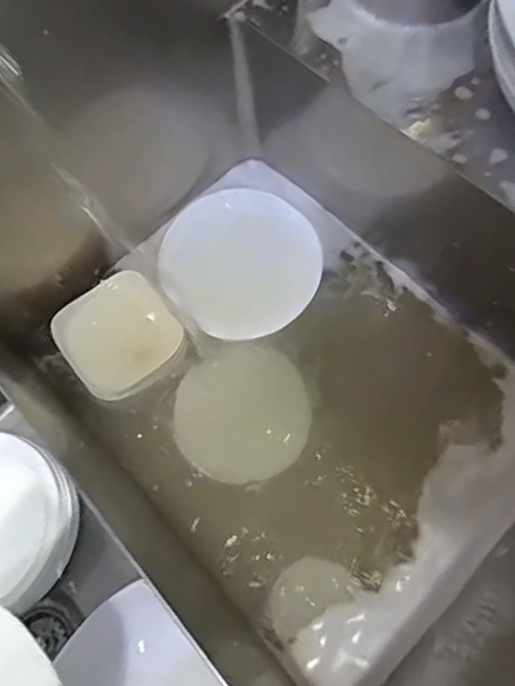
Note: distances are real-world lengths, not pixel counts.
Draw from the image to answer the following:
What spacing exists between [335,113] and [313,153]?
0.107 m

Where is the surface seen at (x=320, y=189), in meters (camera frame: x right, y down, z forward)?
(0.092, -0.226, 0.793)

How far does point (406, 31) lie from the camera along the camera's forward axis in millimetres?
595

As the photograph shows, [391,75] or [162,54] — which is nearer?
[391,75]

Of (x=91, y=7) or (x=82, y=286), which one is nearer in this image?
(x=91, y=7)

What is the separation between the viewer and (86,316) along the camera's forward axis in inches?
28.30

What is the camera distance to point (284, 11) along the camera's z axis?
62.2 cm

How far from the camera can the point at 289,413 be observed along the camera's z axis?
27.50 inches

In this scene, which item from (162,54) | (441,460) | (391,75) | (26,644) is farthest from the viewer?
(162,54)

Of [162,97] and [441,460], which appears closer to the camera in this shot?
[441,460]

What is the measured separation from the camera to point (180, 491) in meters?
0.680

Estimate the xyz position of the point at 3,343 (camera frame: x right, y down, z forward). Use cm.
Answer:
(-31.3, 0.0, 68.9)

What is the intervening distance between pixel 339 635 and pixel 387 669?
5.8 cm

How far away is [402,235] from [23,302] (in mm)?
528

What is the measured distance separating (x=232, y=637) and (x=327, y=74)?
2.058 ft

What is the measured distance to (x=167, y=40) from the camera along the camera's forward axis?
2.349 ft

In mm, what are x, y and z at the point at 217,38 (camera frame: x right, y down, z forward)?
(-53, -407, 714)

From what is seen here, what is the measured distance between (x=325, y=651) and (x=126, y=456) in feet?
1.038

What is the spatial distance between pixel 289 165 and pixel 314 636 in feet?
1.981

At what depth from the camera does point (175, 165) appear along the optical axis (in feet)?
2.643

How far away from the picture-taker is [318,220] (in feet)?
2.628

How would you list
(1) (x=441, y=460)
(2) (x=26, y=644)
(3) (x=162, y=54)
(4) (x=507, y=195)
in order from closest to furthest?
(2) (x=26, y=644) → (4) (x=507, y=195) → (1) (x=441, y=460) → (3) (x=162, y=54)

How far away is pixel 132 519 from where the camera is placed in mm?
654
